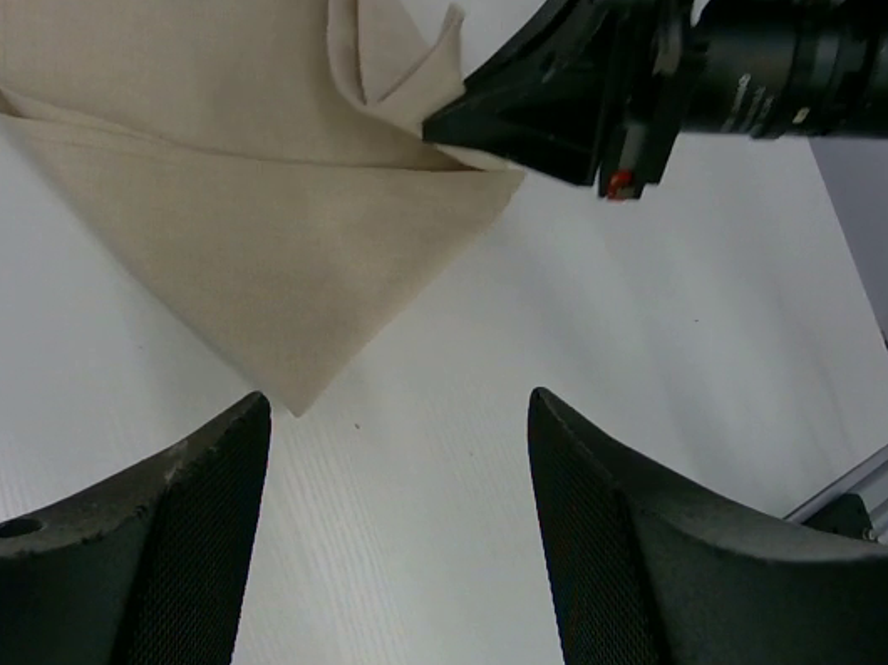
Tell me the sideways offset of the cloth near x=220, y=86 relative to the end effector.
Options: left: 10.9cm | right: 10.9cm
left: 10.9cm
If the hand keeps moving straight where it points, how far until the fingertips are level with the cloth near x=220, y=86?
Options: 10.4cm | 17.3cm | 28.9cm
28.9cm
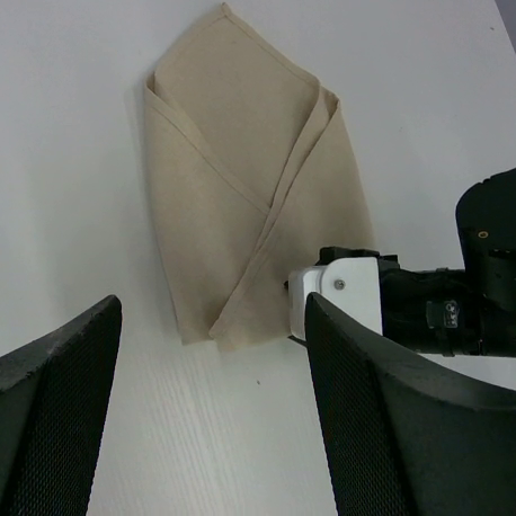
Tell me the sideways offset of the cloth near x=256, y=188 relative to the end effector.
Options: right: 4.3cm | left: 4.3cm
right: 4.3cm
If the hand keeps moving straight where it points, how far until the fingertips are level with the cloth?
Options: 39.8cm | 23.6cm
23.6cm
